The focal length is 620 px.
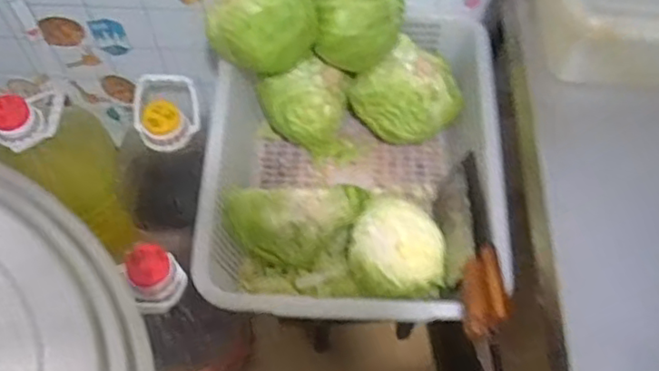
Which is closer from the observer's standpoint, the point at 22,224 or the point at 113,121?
the point at 22,224

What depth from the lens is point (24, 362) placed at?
0.50 meters

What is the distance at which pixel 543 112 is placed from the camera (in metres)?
0.93

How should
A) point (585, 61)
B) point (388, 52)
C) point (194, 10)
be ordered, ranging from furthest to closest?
point (194, 10)
point (388, 52)
point (585, 61)

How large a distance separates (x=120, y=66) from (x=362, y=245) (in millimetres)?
620

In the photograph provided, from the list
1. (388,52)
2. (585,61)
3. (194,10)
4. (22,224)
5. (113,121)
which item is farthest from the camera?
(113,121)

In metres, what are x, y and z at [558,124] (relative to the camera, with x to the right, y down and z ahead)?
(0.344, -0.090, 0.934)

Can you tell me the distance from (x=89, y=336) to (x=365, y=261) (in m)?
0.47

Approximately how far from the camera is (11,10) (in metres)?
1.10

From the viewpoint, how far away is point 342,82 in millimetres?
1018

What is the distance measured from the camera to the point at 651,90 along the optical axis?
2.917 feet

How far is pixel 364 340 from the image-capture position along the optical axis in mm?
1236

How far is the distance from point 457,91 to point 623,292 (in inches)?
17.80

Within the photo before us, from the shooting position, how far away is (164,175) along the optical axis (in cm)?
117.1

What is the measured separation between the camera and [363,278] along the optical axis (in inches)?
36.36

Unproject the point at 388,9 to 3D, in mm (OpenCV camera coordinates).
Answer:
(89, -259, 945)

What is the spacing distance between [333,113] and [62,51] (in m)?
0.55

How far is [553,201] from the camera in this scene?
98.1 cm

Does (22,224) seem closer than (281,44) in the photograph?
Yes

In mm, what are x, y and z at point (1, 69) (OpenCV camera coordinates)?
(-645, -226, 1257)

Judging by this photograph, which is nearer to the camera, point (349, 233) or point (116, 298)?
point (116, 298)

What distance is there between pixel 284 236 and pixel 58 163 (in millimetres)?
548

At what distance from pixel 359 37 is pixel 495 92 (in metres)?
0.24
